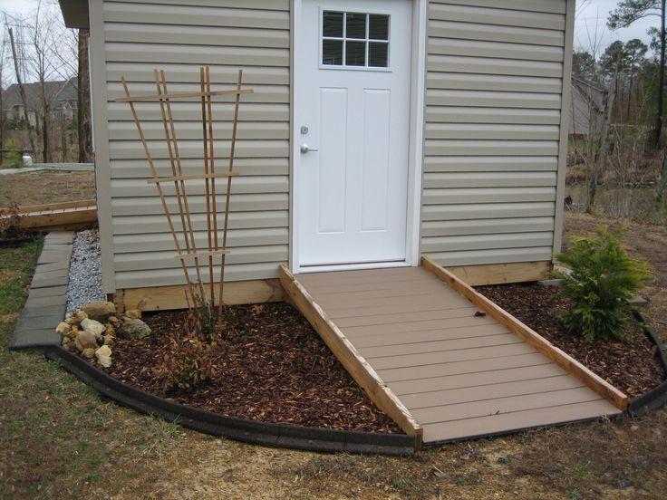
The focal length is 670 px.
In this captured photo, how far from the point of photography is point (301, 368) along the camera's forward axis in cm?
415

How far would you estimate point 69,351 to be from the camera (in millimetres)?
4242

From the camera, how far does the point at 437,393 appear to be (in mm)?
3691

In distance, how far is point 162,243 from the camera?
16.3 ft

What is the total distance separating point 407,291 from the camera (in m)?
5.05

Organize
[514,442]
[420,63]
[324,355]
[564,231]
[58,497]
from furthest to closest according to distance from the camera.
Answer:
[564,231] → [420,63] → [324,355] → [514,442] → [58,497]

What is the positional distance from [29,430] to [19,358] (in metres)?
1.02

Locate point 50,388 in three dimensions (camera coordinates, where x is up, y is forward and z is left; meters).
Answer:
(-0.80, 3.86, 1.64)

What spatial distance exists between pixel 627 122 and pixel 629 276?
10.9m

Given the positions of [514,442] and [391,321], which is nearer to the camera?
[514,442]

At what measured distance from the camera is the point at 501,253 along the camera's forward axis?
19.3 ft

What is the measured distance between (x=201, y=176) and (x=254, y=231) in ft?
3.03

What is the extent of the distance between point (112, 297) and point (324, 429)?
2.35m

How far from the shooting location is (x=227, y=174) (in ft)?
14.2

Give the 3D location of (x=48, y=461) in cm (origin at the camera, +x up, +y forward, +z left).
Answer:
(-97, 305, 131)

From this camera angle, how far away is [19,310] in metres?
5.34

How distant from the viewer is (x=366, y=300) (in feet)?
15.8

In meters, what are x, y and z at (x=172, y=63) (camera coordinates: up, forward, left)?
(1.33, 4.75, 1.15)

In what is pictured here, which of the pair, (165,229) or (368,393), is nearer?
(368,393)

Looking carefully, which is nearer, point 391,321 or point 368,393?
point 368,393

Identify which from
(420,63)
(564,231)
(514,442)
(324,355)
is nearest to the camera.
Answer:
(514,442)

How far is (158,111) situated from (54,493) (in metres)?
2.81

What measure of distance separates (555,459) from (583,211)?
9422 mm
